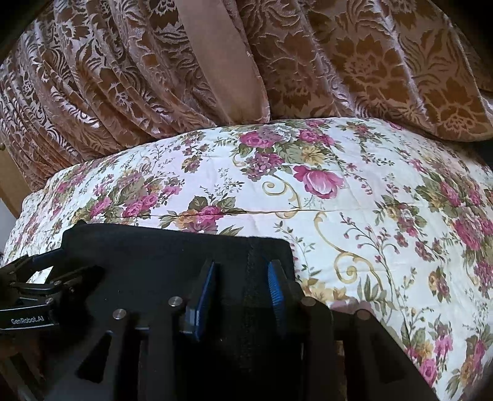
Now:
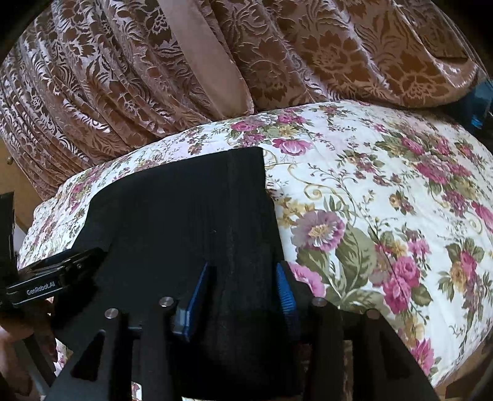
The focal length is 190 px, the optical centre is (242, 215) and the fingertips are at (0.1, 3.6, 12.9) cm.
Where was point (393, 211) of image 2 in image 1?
[430, 297]
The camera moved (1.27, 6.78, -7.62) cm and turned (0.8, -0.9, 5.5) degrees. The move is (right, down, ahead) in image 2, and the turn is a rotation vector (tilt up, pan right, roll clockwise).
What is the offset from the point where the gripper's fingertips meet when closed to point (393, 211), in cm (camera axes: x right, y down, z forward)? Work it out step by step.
Same point in image 1: (430, 297)
Lens distortion: too large to triangulate
Depth ≈ 17.1 cm
Right of the camera ≈ 17.7 cm
Down from the camera ≈ -0.5 cm
Offset = (right, down, depth) − fingertips = (17.7, -0.5, 17.1) − (0.1, 3.6, 12.9) = (17.6, -4.1, 4.2) cm
Between the fingers? no
